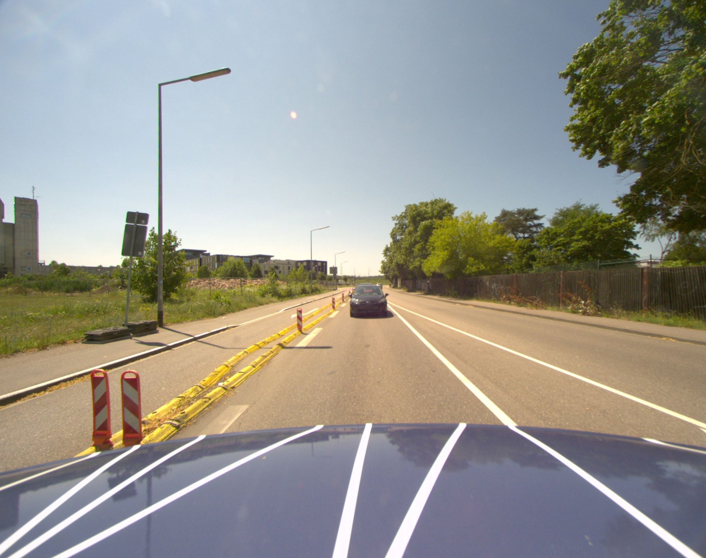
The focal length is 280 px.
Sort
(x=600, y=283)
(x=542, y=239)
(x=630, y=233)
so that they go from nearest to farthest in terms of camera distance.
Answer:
(x=600, y=283)
(x=630, y=233)
(x=542, y=239)

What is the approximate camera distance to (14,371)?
5577mm

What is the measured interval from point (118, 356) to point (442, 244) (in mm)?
24367

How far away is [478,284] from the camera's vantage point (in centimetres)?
2303

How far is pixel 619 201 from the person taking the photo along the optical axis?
16.1 metres

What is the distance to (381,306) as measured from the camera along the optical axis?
12055 mm

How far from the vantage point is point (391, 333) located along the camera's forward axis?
29.3 feet

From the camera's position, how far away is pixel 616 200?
16.2 m

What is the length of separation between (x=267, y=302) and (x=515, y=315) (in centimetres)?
1597

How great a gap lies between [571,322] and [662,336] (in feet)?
9.27

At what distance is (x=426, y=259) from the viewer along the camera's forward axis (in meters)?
32.8

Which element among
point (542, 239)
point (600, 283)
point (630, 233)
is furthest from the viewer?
point (542, 239)

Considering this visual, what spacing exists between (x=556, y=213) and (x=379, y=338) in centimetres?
7497

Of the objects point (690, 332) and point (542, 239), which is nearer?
point (690, 332)

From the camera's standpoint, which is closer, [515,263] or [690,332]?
[690,332]

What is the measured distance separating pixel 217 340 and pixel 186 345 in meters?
0.91

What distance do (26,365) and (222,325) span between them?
5733 millimetres

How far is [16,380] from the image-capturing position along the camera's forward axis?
199 inches

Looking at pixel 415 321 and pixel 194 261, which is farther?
pixel 194 261

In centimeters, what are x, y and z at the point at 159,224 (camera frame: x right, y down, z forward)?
(-652, -183, 993)

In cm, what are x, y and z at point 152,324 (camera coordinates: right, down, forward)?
(-665, 152, 968)

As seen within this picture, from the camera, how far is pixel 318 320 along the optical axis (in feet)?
41.7

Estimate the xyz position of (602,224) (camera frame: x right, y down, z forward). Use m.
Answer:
(49.34, -10.66, 51.86)
